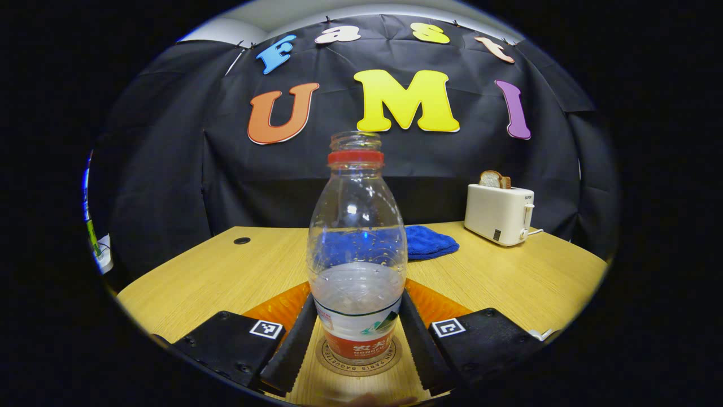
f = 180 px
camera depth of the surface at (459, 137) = 0.47 meters.
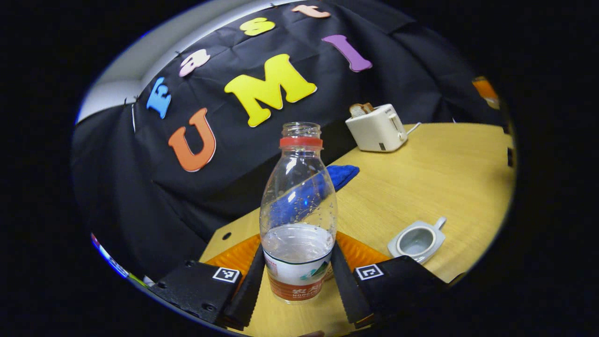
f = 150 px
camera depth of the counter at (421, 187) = 0.22 meters.
